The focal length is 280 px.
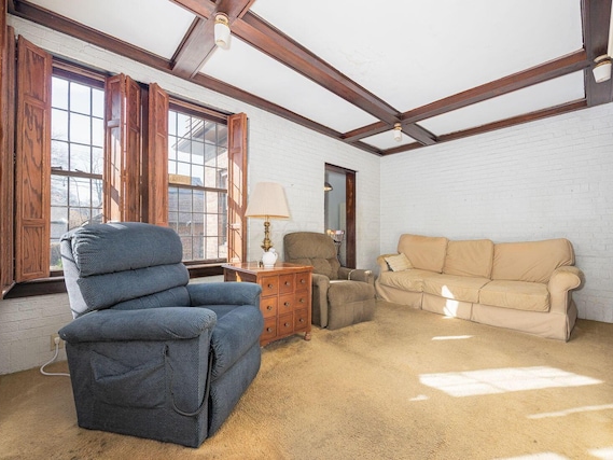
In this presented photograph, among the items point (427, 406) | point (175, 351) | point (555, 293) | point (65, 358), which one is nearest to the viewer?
point (175, 351)

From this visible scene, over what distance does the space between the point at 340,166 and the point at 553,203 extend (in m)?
2.84

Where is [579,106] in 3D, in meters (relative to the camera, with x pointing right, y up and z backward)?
(3.20, 1.45, -3.21)

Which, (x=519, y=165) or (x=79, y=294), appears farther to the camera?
(x=519, y=165)

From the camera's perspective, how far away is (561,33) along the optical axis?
210cm

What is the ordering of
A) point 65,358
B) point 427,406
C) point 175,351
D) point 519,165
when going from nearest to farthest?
point 175,351, point 427,406, point 65,358, point 519,165

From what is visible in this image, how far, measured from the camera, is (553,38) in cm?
215

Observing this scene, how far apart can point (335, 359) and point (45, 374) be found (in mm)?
2076

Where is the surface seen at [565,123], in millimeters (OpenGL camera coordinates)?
(3193, 1316, -3382)

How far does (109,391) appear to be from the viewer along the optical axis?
137 centimetres

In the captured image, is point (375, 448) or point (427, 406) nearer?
point (375, 448)

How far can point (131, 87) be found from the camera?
2.37 m

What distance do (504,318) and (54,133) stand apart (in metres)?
4.50

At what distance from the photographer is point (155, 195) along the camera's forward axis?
8.08 feet

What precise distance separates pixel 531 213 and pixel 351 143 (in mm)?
2704

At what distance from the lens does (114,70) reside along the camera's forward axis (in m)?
2.36

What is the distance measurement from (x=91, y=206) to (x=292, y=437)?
2.36 m

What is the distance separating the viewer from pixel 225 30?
1.86 meters

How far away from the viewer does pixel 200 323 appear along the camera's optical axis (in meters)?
1.28

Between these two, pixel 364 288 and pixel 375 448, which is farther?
pixel 364 288

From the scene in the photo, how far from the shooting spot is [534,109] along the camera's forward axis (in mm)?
3410

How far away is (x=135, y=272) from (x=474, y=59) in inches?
125

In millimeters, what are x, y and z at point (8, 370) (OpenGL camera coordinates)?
(-2067, -971, -1971)
